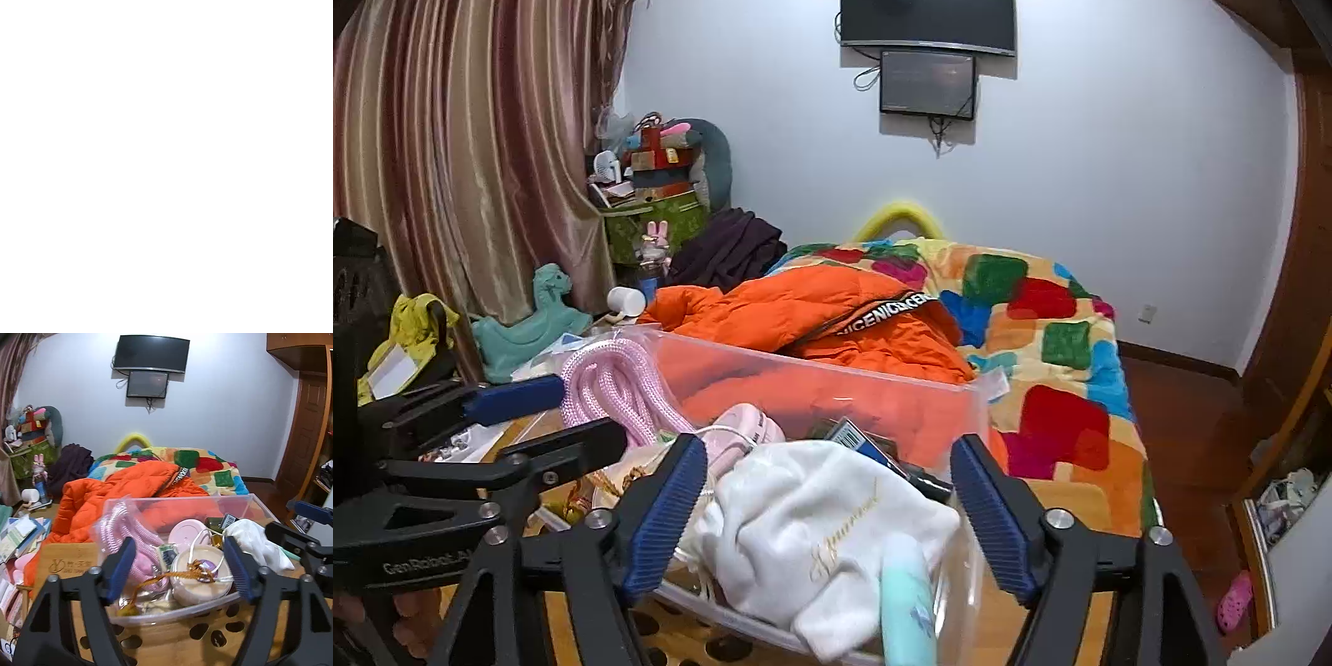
which is deeper point column 150, row 506 or the orange puffer jacket seen at column 119, row 492
Reply in plain English.
Looks like the orange puffer jacket seen at column 119, row 492.
Please tell me whether point column 101, row 422 or point column 198, row 497 is farther from the camera. Answer in a sentence.
I think point column 101, row 422.
How far are point column 164, row 538 and the orange puffer jacket seen at column 119, row 492 from each other? Give it in m. No need to be exact. Answer in a sentence.
I get 0.14m.
In terms of distance to the camera, which is greater: point column 164, row 538 or point column 265, row 392? Tell me briefly.
Probably point column 265, row 392.
Estimate how far from the lens point column 253, row 473 is. Give it in m. No need to be exact. Tell me briefly.
Around 2.12m.
